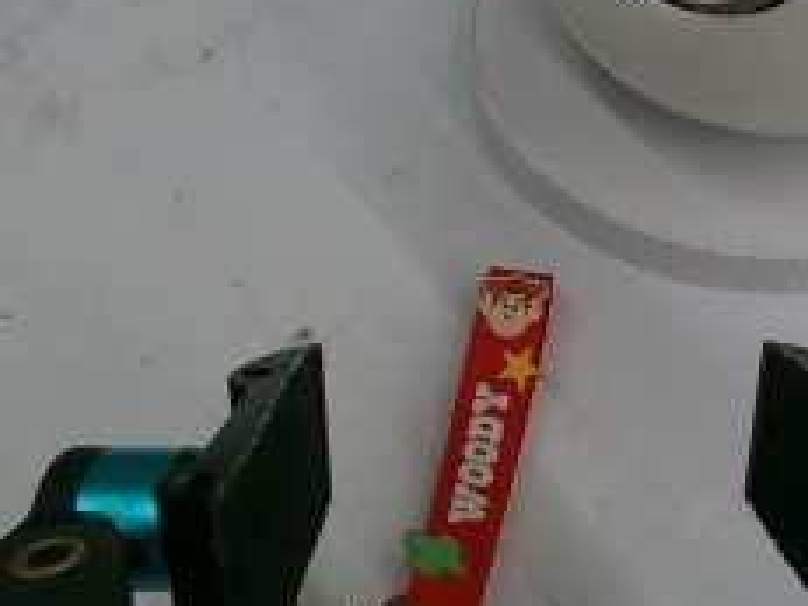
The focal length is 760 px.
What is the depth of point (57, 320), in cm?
21.2
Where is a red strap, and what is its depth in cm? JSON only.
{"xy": [452, 551], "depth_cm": 16.7}
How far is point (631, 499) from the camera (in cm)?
17.7
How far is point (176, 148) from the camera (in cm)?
23.5
